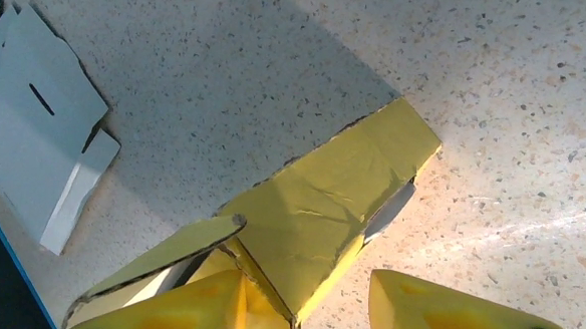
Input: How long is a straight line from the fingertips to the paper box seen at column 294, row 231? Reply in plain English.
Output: Measured at the fingertips, my distance to the paper box seen at column 294, row 231 is 1.7 cm.
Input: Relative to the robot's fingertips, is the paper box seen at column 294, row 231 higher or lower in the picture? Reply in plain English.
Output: The paper box seen at column 294, row 231 is higher in the picture.
